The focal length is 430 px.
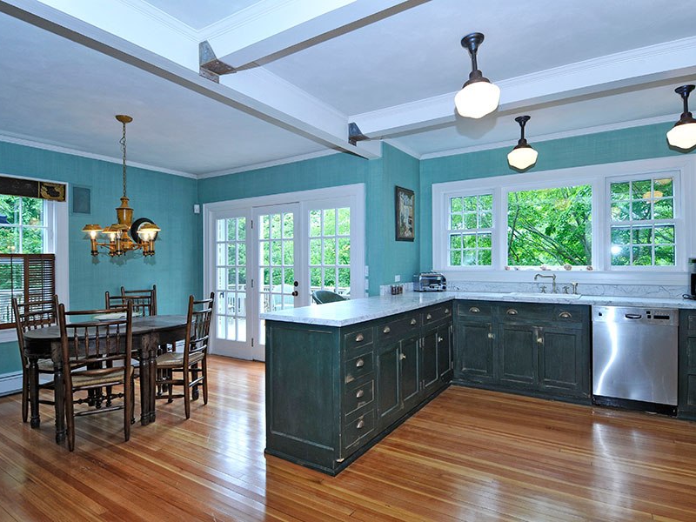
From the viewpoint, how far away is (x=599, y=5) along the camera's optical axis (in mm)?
2347

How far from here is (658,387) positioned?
11.6 ft

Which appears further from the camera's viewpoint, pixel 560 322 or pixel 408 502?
pixel 560 322

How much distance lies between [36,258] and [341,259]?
10.5 feet

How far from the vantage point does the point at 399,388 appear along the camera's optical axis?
3.23m

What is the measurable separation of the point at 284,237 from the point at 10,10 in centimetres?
352

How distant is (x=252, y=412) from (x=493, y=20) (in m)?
3.31

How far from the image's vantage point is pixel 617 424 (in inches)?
132

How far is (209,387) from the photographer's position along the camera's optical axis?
173 inches

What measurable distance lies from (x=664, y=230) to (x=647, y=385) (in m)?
1.53

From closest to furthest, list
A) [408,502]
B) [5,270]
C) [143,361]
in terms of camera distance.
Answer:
[408,502] < [143,361] < [5,270]

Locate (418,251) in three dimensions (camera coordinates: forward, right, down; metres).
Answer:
(5.28, 0.86, -0.11)

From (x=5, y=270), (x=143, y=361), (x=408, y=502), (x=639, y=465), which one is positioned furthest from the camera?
(x=5, y=270)

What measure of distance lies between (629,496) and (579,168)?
10.2ft

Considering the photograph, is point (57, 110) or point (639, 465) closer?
point (639, 465)

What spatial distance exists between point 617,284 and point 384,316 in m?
2.70

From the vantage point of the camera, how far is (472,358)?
426cm

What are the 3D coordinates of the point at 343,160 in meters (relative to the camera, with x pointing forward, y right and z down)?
(4.85, -0.06, -1.13)

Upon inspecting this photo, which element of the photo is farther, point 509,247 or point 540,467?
point 509,247

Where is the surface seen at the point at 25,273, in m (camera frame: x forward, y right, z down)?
(4.33, -3.30, 0.13)

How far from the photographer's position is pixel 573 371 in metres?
3.83

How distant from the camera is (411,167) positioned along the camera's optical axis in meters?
5.13

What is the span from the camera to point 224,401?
3.92m
